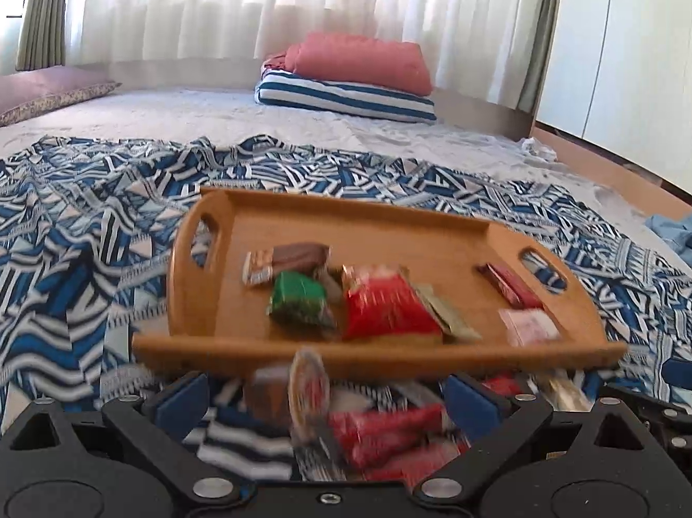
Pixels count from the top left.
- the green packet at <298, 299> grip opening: 3.5 centimetres
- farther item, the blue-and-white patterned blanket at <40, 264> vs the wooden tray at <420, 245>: the wooden tray
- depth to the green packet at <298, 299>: 24.0 centimetres
